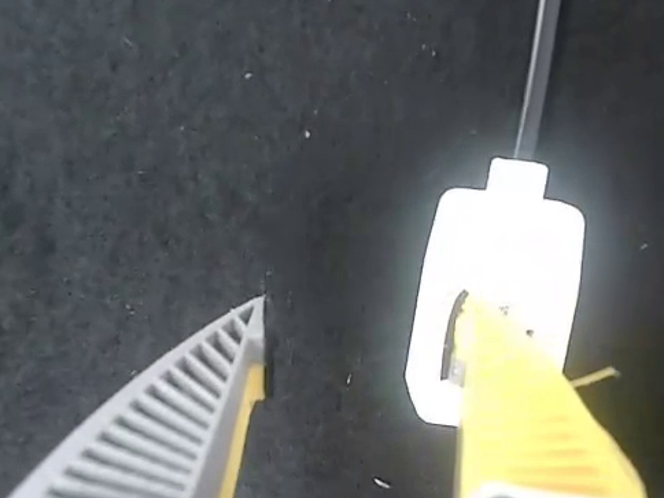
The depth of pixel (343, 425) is 15.0cm.
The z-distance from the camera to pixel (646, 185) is 14.4cm.
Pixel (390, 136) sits 14.0cm from the camera.
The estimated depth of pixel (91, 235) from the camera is 14.1cm.
